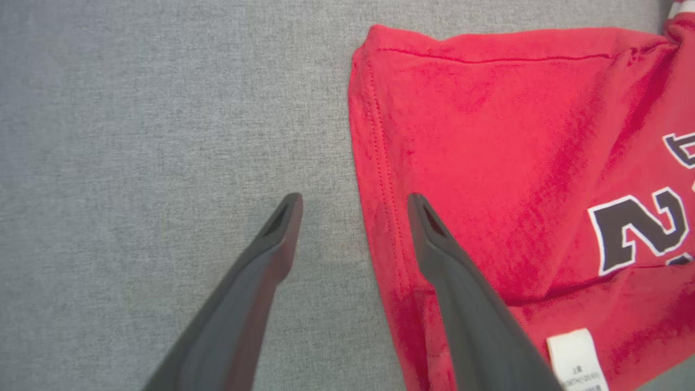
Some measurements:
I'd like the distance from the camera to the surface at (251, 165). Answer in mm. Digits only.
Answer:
132
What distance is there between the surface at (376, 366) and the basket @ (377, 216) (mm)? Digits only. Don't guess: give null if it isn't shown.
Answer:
null
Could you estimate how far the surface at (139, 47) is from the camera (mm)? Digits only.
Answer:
130
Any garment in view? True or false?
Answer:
true
